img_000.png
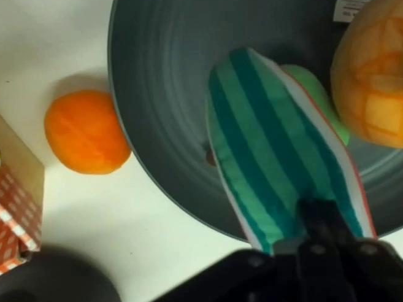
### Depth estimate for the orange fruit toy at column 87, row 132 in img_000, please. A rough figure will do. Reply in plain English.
Around 28 centimeters.

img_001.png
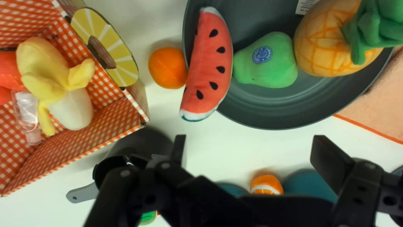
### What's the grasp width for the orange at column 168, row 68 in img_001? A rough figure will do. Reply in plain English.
I'd estimate 5 centimeters.

